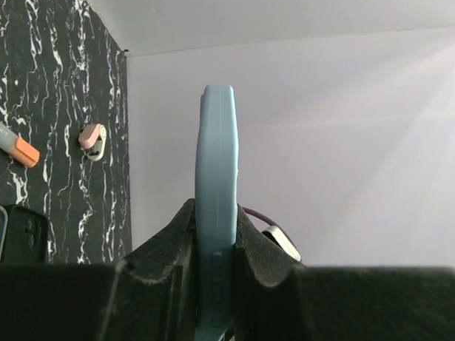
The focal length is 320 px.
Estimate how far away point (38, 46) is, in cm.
44.8
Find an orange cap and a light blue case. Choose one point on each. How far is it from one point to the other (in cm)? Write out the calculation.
Orange cap: at (25, 152), depth ≈ 37.2 cm
Light blue case: at (216, 176), depth ≈ 9.6 cm
Difference in the image plane ≈ 22.7 cm
Depth difference = 37.2 − 9.6 = 27.6 cm
Total distance = √(difference in the image plane² + depth difference²) = √(22.7² + 27.6²) = 35.7 cm
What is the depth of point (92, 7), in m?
0.665
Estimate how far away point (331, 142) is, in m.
0.794
